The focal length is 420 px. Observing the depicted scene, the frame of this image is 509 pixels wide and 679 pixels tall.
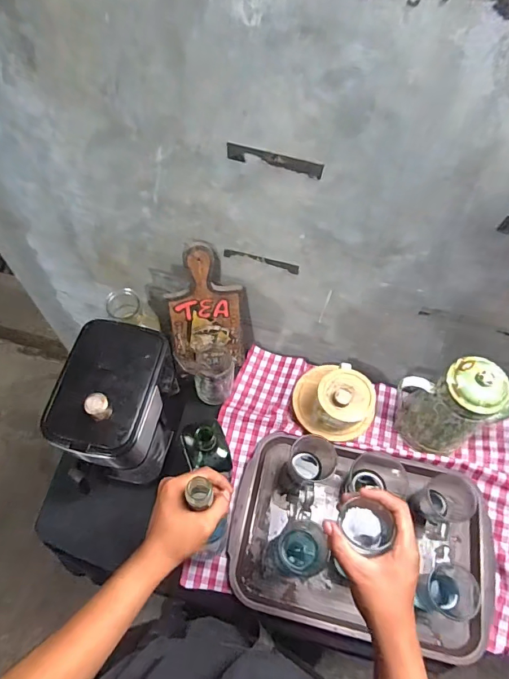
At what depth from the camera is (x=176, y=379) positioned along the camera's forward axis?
815mm

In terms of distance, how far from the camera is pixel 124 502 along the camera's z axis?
71.1cm

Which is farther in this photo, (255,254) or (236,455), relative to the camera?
(236,455)

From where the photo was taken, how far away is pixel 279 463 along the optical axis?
782 mm

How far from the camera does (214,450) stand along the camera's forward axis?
61.0 cm

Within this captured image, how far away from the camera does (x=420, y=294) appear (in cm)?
67.7

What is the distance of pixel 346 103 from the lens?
0.47m

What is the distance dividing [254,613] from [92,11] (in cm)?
83.1

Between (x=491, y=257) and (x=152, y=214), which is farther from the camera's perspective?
(x=152, y=214)

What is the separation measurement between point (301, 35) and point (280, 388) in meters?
0.59

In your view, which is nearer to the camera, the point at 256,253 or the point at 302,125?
the point at 302,125

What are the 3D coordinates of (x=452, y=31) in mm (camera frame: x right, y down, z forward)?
(168, -261, 397)

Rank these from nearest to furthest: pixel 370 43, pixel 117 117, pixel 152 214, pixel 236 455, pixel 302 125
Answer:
1. pixel 370 43
2. pixel 302 125
3. pixel 117 117
4. pixel 152 214
5. pixel 236 455

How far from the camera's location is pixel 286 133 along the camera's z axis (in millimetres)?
512

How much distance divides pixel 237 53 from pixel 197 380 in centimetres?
53.5

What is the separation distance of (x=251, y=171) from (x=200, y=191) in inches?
3.52

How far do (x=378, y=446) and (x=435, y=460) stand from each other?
10.0cm

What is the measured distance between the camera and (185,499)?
17.34 inches

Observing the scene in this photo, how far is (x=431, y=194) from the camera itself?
0.53 meters

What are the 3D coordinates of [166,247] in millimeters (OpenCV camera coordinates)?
(-155, -157, 745)

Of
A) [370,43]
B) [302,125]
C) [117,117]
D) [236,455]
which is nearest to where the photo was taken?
[370,43]

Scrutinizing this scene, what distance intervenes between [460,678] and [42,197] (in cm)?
164.3

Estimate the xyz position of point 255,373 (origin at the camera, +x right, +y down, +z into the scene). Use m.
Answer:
(0.000, 0.077, 0.890)
